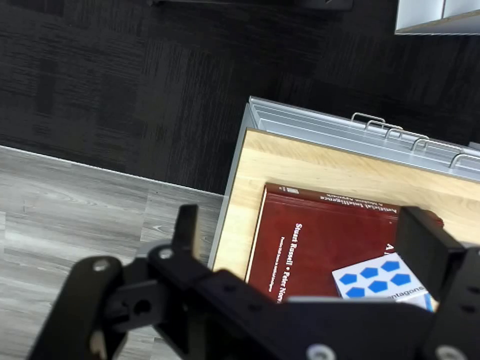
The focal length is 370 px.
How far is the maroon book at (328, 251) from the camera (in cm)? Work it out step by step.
True size ≈ 16.1 cm
Endpoints: (254, 239), (369, 259)
Size in the image = sqrt((369 - 254)^2 + (259 - 239)^2) = 117 px
Depth = focal length * true size / size in the image = 370 * 16.1 / 117 = 50.9 cm
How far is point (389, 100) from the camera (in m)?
1.329
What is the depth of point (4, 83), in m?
1.331
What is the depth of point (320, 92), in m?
1.324
